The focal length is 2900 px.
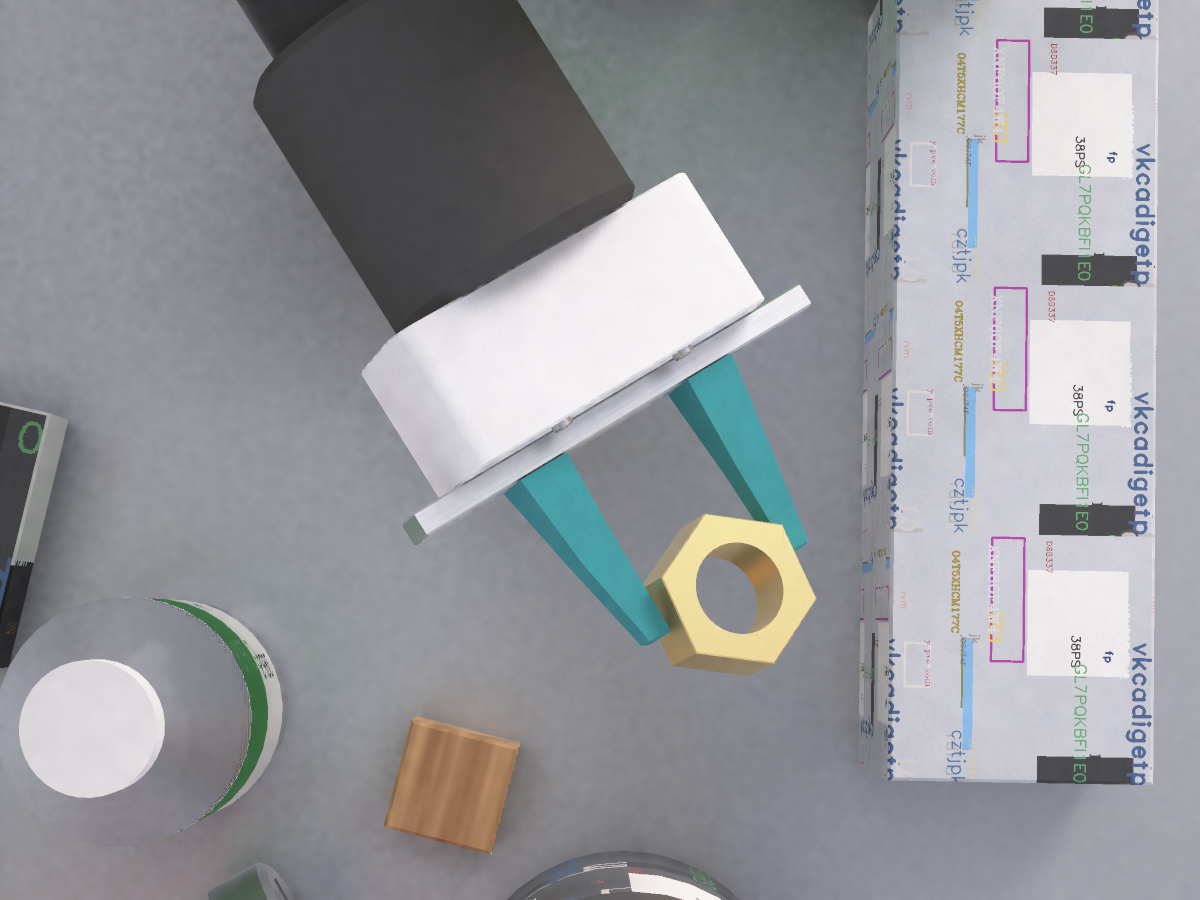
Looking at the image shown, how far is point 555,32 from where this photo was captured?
0.79m

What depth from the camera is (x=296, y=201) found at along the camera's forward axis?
78.8 cm

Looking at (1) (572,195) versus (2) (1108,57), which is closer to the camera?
(1) (572,195)

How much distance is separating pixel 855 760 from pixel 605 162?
210mm

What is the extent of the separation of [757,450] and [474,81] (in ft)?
0.35

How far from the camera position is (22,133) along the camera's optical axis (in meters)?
0.79

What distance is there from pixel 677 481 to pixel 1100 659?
13.4cm

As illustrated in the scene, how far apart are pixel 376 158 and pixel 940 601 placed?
0.595 ft

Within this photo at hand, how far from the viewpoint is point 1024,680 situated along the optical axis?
706mm

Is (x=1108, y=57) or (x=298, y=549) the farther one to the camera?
(x=298, y=549)

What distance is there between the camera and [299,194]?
788 mm

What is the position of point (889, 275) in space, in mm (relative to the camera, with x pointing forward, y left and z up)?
(722, -72, 43)

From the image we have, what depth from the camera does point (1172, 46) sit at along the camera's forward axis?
792 mm

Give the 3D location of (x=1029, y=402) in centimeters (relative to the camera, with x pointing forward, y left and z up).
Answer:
(71.0, -10.5, 1.2)

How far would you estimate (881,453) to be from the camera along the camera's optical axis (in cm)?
73.3

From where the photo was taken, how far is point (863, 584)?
0.77 m

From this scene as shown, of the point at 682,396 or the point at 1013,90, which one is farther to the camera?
the point at 1013,90

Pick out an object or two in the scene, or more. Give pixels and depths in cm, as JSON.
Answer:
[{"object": "box", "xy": [1009, 392], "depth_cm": 71.0}, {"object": "cube", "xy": [452, 785], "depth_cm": 75.0}]
